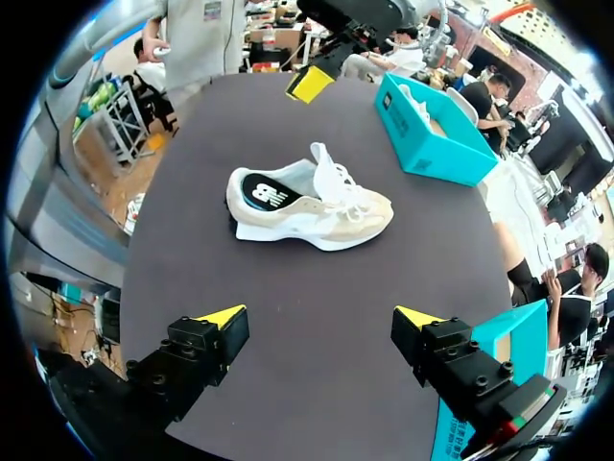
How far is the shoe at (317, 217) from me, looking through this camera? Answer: 0.288 m.
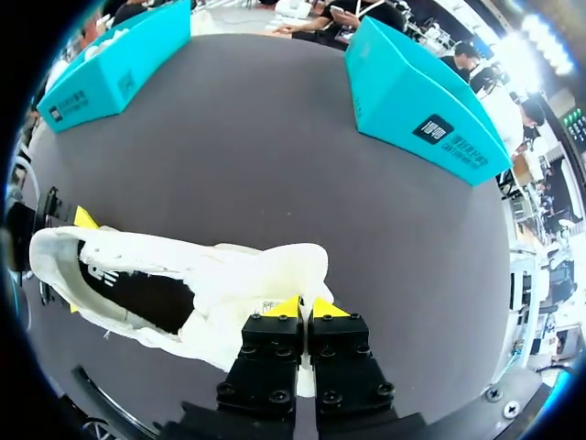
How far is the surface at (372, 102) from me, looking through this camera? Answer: 0.219 m.
